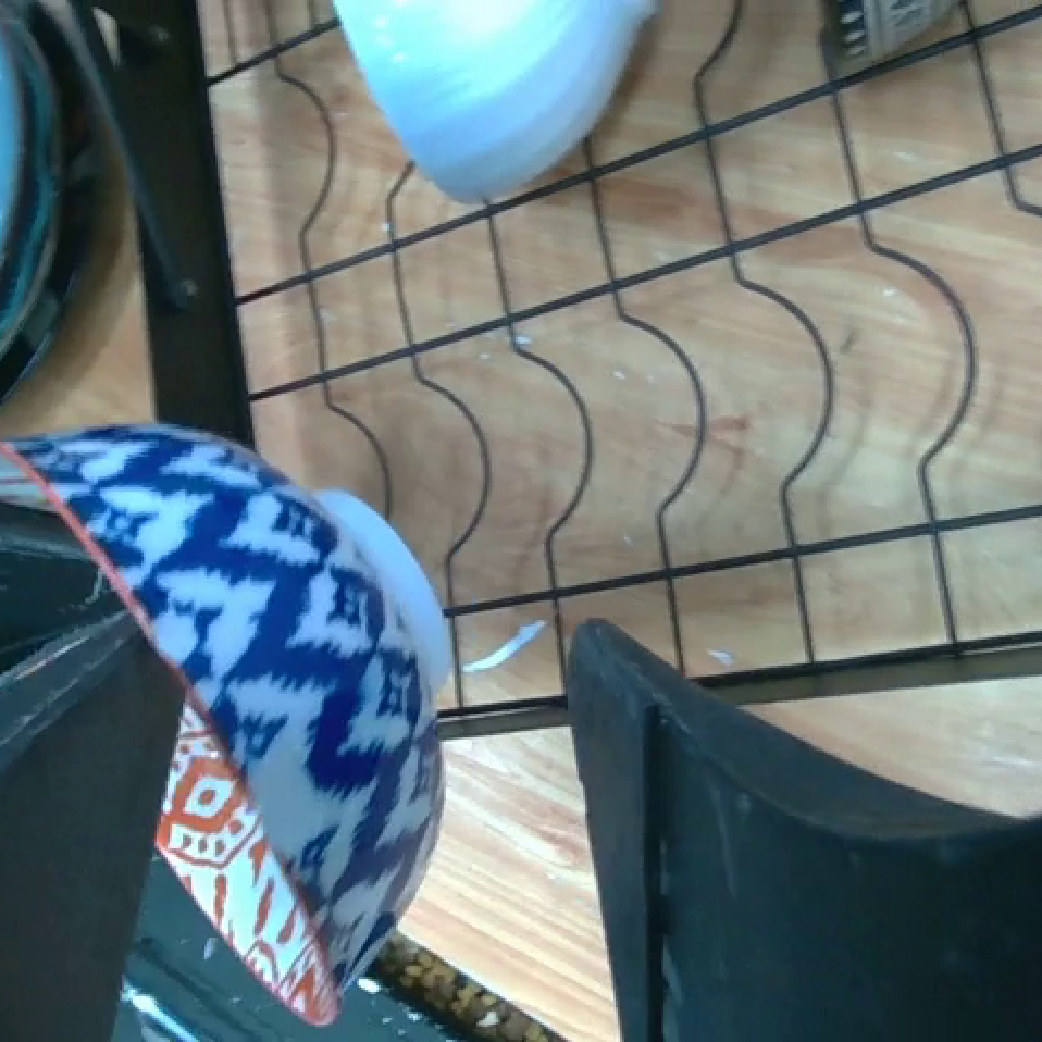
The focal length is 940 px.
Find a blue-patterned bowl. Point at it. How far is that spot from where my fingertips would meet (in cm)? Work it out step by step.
Where the fingertips would meet: pixel (373, 628), depth: about 14.9 cm
Blue-patterned bowl: pixel (262, 573), depth: about 13.3 cm
Forward = object depth - fingertip depth = 13.3 - 14.9 = -1.6 cm
Right of the fingertips: about -1.5 cm
Down from the fingertips: about -1.0 cm
Total distance = sqrt(forward^2 + right^2 + down^2) = sqrt((-1.6)^2 + (-1.5)^2 + (-1.0)^2) = 2.4 cm
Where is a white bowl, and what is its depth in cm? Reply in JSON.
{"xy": [492, 72], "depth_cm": 22.8}
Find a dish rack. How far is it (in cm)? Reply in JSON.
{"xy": [936, 281], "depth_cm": 25.5}
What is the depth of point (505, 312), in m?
0.309
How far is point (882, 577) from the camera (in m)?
0.264
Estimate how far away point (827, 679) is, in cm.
26.6
